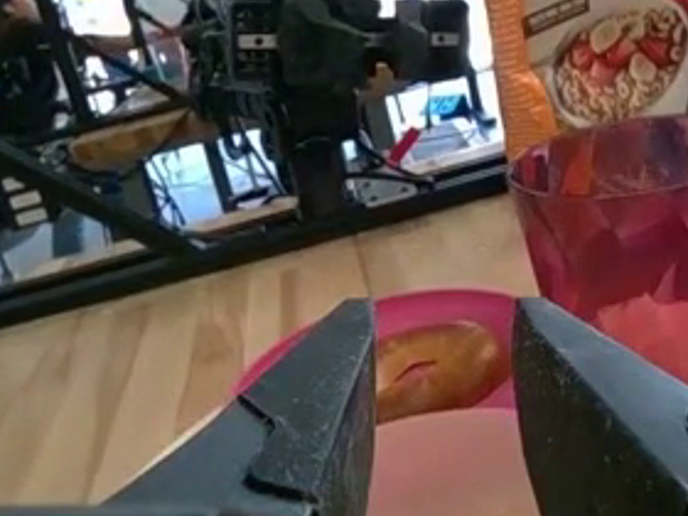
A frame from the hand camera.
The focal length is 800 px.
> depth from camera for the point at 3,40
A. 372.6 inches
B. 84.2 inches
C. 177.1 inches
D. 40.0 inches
B
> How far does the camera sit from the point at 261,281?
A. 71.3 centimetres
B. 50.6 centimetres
A
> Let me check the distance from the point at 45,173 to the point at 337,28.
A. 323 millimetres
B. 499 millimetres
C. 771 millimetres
A
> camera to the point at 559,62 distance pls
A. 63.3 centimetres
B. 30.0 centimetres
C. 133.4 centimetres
A
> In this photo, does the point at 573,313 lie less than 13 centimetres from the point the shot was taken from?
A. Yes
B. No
B
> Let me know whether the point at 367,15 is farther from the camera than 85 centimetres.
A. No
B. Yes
A
